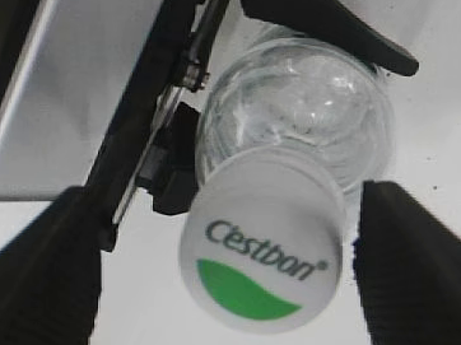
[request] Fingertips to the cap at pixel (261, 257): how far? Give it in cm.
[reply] 0.8
